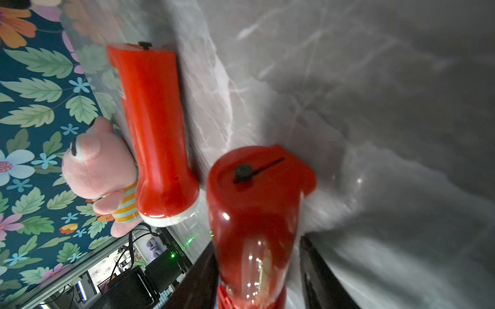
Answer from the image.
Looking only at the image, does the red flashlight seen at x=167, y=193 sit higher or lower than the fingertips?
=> higher
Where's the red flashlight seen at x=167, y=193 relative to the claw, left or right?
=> left
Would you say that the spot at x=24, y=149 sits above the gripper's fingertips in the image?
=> yes
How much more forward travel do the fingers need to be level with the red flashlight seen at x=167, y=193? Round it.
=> about 0.04 metres
